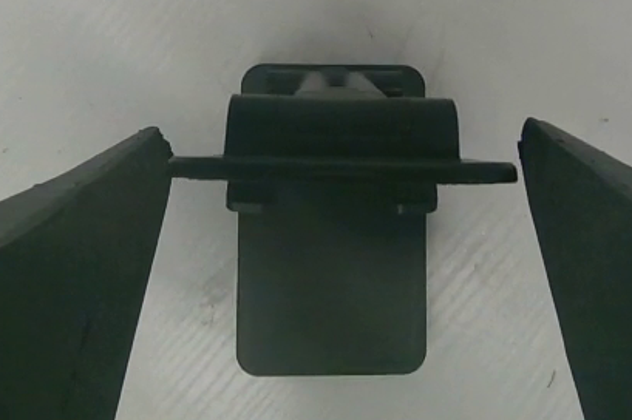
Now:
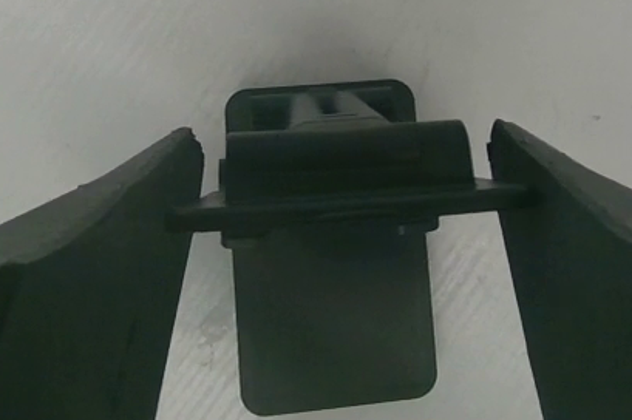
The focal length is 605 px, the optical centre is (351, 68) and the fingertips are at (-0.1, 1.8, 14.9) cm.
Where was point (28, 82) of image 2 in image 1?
[59, 42]
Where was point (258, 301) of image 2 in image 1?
[260, 267]
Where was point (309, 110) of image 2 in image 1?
[317, 83]
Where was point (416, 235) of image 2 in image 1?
[415, 216]
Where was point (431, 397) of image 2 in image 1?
[419, 375]
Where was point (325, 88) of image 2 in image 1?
[338, 68]
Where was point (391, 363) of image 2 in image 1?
[383, 338]
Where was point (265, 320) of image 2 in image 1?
[265, 285]
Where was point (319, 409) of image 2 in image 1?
[311, 375]
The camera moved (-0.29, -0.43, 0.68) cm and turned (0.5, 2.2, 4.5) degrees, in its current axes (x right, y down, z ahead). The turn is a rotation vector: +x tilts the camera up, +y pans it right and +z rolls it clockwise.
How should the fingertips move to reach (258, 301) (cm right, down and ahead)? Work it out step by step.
Match in image 1: (260, 267)
Lens distortion: small
With the camera's turn undone = (260, 267) rotated by (-0.5, -2.2, -4.5) degrees = (252, 282)
Shift in y = 282 - 301 = -19 px
Pixels from centre = 282 - 68 = 214 px
Depth = (focal length * move down - pixels from centre * move ahead) / shift = (605 * (-0.43) - 214 * 0.68) / (-19) = (-260.15 - 145.52) / (-19) = -405.67 / (-19) = 21.4 cm
Right of the camera = (x - centre x) * depth / focal length = (258 - 351) * 21.4 / 605 = -3.3 cm
Down from the camera = (y - centre y) * depth / focal length = (301 - 68) * 21.4 / 605 = 8.2 cm
Offset = (right, down, depth) - fingertips = (-3.3, 8.2, 21.4) - (-0.1, 1.8, 14.9) = (-3.2, 6.4, 6.5) cm
Between the fingers? no
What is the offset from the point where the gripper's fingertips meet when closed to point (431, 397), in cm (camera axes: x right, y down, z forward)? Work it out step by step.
Match in image 1: (419, 375)
Lens distortion: small
With the camera's turn undone = (419, 375) rotated by (-0.5, -2.2, -4.5) degrees = (420, 375)
Shift in y = 375 - 397 = -22 px
Pixels from centre = 375 - 68 = 307 px
Depth = (focal length * move down - pixels from centre * move ahead) / shift = (605 * (-0.43) - 307 * 0.68) / (-22) = (-260.15 - 208.76) / (-22) = -468.91 / (-22) = 21.3 cm
Right of the camera = (x - centre x) * depth / focal length = (431 - 351) * 21.3 / 605 = 2.8 cm
Down from the camera = (y - centre y) * depth / focal length = (397 - 68) * 21.3 / 605 = 11.6 cm
Offset = (right, down, depth) - fingertips = (2.8, 11.6, 21.3) - (-0.1, 1.8, 14.9) = (2.9, 9.8, 6.4) cm
Between the fingers? no
